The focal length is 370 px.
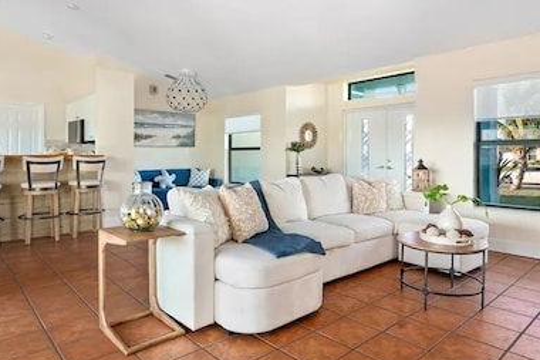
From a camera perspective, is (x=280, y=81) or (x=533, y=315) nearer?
(x=533, y=315)

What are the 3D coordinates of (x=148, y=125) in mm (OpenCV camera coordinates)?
(-2575, -1192, 8126)

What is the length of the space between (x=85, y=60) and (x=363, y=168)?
18.8 feet

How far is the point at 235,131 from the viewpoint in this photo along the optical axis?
8.32 meters

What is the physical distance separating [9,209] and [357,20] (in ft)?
16.6

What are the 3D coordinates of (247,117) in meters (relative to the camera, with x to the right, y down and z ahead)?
(-0.44, -1.36, 7.91)

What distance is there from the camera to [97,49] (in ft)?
21.5

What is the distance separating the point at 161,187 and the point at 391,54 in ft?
15.9

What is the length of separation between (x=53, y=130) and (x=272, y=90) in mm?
4218

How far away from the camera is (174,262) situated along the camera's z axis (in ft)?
8.83

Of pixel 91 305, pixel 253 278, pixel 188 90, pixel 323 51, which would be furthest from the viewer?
pixel 323 51

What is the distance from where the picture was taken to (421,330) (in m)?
2.49

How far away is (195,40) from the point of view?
5.54 metres

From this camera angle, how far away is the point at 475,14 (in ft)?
11.9

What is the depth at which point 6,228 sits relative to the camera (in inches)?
204

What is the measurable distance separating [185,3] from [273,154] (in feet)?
11.1

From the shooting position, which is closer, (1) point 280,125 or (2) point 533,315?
(2) point 533,315

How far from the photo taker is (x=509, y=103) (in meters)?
4.18

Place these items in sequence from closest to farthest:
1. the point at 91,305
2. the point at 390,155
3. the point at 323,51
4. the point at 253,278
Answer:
the point at 253,278 → the point at 91,305 → the point at 323,51 → the point at 390,155

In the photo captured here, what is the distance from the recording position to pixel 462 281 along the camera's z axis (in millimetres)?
3426

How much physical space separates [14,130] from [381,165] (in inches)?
261

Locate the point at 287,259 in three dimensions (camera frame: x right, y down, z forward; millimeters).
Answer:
(131, 535, 2604)

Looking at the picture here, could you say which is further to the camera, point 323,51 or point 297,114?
point 297,114
